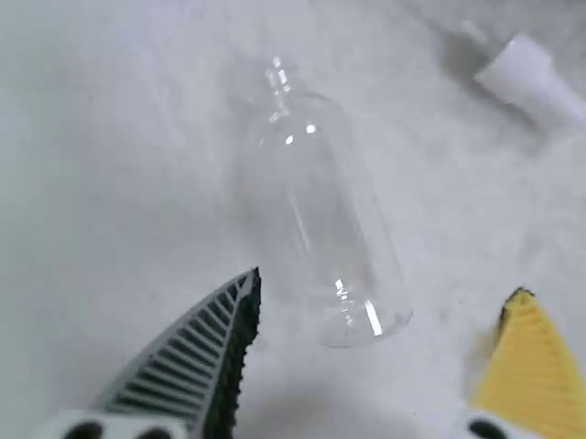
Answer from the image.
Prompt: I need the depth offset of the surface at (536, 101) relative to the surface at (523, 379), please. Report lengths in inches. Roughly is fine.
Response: 3

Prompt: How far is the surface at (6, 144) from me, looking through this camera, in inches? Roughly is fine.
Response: 8

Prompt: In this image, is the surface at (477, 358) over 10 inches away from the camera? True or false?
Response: false

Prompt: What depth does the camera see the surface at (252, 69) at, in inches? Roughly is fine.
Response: 7

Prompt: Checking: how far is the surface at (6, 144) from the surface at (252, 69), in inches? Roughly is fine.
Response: 5

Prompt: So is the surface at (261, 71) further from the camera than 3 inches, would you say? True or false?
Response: true

